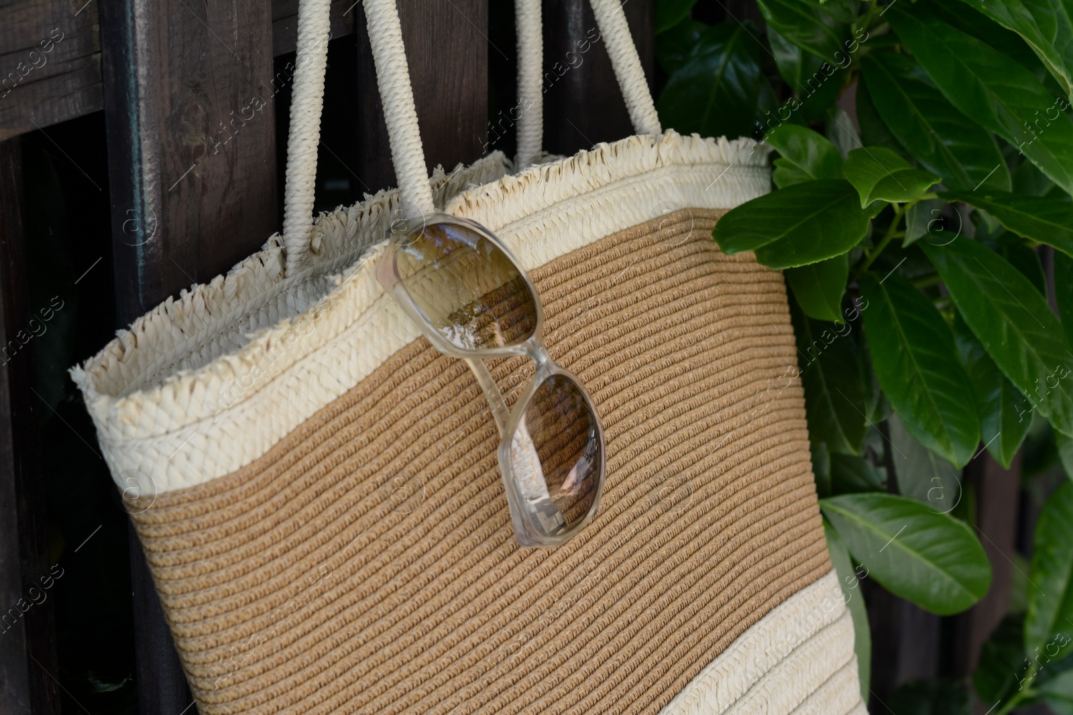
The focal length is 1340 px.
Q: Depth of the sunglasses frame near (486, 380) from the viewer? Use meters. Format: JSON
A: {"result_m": 0.50}
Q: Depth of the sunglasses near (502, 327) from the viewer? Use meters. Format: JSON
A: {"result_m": 0.50}
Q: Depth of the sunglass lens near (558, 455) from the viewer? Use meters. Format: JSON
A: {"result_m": 0.51}
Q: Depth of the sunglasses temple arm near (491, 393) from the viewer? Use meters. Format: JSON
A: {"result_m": 0.51}
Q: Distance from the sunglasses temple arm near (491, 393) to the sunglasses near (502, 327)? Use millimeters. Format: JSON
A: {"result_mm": 26}
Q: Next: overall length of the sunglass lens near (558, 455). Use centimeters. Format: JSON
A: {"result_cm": 6}
